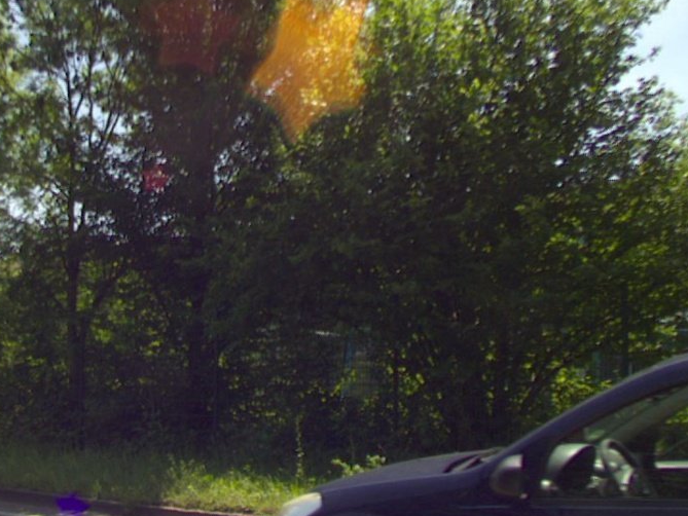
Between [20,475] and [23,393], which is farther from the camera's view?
[23,393]

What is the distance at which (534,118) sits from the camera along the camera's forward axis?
1151 centimetres

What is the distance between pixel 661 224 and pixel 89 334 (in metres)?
7.63

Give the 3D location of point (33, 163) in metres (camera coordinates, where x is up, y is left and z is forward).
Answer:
(1.54, 5.02, 16.30)

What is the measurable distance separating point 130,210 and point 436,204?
457cm

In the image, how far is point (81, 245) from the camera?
14.6 metres

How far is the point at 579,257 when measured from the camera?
11638 mm

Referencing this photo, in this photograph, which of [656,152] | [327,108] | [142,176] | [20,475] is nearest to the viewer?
[20,475]

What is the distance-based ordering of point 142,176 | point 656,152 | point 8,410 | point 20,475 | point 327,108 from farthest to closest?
point 8,410
point 142,176
point 327,108
point 656,152
point 20,475

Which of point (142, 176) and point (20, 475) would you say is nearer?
point (20, 475)

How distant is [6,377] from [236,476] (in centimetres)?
613

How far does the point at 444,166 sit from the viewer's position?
12.3 metres

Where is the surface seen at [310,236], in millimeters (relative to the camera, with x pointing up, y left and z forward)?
(241, 408, 12200)

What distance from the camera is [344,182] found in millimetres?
12432

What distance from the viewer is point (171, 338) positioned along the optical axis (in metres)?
16.0

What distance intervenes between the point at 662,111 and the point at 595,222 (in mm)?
1221

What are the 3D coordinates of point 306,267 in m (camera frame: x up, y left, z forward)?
(-0.12, 0.45, 12.30)

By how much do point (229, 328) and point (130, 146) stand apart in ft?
13.3

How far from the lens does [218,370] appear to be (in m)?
13.5

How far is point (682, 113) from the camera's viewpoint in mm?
11524

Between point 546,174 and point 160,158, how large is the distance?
575cm

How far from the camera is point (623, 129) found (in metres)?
12.0
